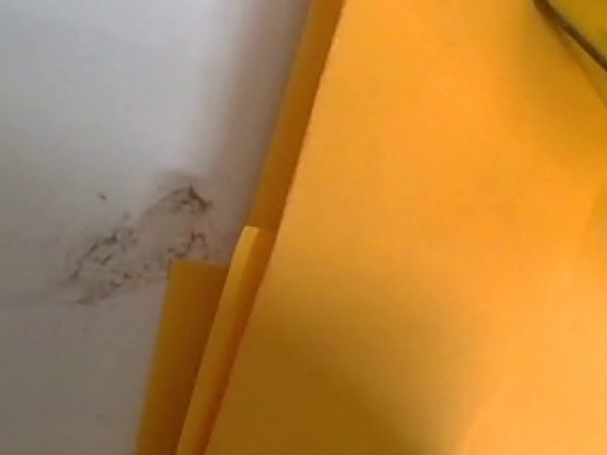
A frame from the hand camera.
(1) Estimate the camera's range to the surface at column 26, row 283. (Unit: cm) A rough figure will do. Leave out the unit.
Solution: 7
(2) Estimate the distance between the camera and the surface at column 586, row 165. (Unit: cm) A rough figure will do. Leave out the unit.
Solution: 10
(3) The surface at column 63, row 400 is how far from the camera (cm)? A rough figure will do. Leave out the unit.
Solution: 7
(4) Give the depth of the surface at column 494, row 259 relative to the camera. (Unit: cm) A rough figure will do. Leave out the unit.
Solution: 10
(5) In this picture, how far from the camera is the surface at column 580, row 336 (cm)? A rough figure will do. Leave out the unit.
Solution: 10
(6) the depth at the surface at column 366, row 197 (cm)? A rough figure will do. Leave out the unit.
Solution: 9
(7) i need the depth for the surface at column 481, row 35
(Unit: cm) A rough figure will do. Leave out the unit.
Solution: 9
